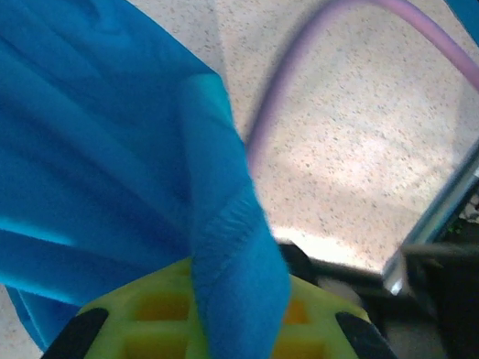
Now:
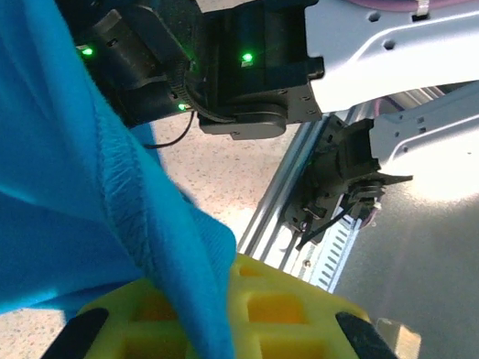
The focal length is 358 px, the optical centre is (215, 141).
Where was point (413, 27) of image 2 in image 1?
out of view
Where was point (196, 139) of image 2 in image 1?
[336, 173]
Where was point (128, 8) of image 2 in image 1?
moved
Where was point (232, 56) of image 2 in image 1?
out of view
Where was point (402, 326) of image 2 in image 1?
out of view
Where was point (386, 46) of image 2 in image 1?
out of view
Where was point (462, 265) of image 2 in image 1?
out of view
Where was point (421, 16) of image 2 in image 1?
out of view
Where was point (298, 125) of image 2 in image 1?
[444, 181]
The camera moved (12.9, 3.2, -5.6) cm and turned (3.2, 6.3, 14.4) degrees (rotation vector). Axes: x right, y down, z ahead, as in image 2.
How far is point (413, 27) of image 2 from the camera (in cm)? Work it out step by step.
Match in image 1: out of view, so can't triangulate
Depth ≈ 18.5 cm
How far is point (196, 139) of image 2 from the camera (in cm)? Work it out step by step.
Match in image 1: (336, 173)
Lens distortion: small
With the camera's turn undone = (336, 173) rotated by (-3.2, -6.3, -14.4) degrees = (301, 166)
Disparity in x = 301 − 196 = 105 px
Pixels from centre = 301 − 215 = 86 px
Depth = (focal length × move right − pixels from centre × move ahead) / disparity = (358 × 12.9 − 86 × (-5.6)) / 105 = (4618.2 − (-481.6)) / 105 = 5099.8 / 105 = 48.6 cm
